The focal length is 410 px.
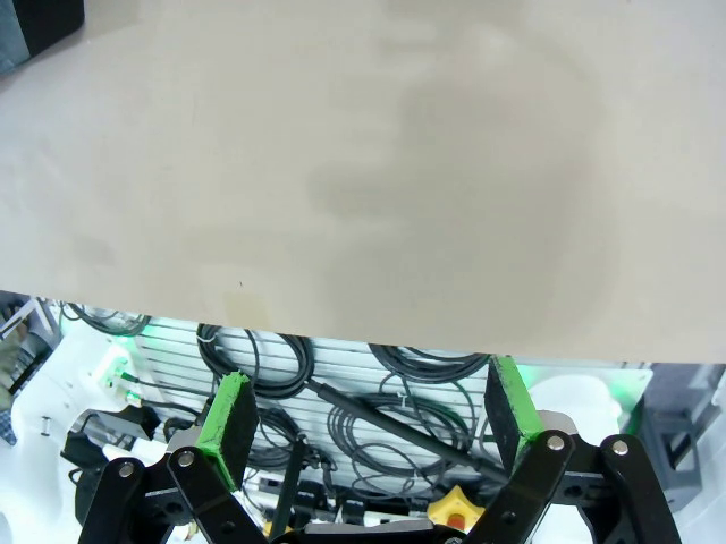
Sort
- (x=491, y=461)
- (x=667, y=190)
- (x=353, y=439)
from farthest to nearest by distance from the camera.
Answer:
1. (x=353, y=439)
2. (x=491, y=461)
3. (x=667, y=190)

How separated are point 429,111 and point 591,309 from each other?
0.623 feet

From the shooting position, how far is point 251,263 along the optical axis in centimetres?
32.3

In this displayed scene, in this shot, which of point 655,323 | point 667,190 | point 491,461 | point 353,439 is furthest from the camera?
point 353,439

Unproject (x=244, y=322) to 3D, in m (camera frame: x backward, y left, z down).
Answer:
(-0.362, 0.109, 0.035)

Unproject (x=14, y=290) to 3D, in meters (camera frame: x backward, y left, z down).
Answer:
(-0.443, 0.511, 0.010)

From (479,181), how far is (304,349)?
1.259 feet

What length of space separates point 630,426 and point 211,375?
0.68m

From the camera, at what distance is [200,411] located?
727 millimetres

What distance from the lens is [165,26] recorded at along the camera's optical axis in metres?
0.22

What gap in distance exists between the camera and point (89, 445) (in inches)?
76.72

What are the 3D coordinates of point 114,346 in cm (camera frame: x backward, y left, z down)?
(-64.8, 45.6, 11.4)

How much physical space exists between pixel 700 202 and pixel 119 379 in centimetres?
84.2

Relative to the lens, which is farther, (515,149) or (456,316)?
(456,316)

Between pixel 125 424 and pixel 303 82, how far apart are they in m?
0.82

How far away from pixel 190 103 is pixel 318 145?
0.331 ft

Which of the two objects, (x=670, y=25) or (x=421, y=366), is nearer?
(x=670, y=25)

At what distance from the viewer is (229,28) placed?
0.22 metres

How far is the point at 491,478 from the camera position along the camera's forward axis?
2.173 ft

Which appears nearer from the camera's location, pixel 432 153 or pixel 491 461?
pixel 432 153

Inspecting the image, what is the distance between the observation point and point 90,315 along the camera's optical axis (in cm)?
62.9

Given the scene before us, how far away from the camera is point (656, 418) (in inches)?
59.64

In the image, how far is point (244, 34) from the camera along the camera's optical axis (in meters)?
0.22
